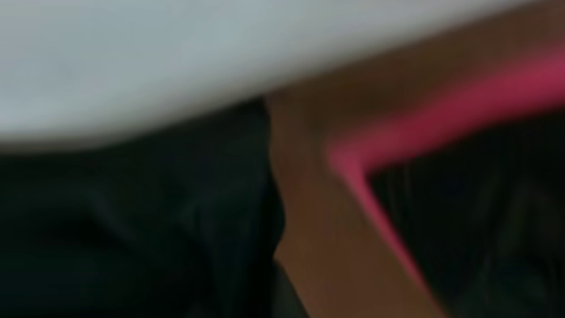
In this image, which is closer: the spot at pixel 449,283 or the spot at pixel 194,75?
The spot at pixel 449,283
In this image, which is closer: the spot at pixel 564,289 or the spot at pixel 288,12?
The spot at pixel 564,289
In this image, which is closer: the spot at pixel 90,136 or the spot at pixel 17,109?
The spot at pixel 17,109
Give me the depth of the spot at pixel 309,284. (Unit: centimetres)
43.3 cm
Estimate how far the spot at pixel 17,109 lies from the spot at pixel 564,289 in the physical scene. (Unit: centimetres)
58.0 cm
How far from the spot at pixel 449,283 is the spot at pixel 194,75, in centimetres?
34.5 cm
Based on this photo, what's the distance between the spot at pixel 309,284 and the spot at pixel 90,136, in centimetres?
34.2 cm
